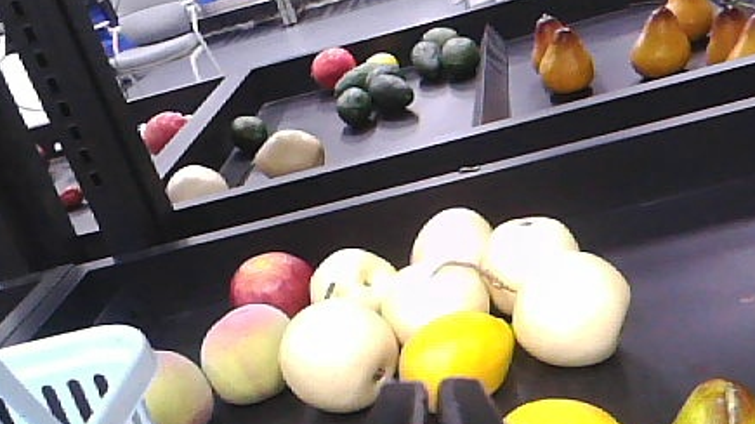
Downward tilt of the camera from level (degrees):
21 deg
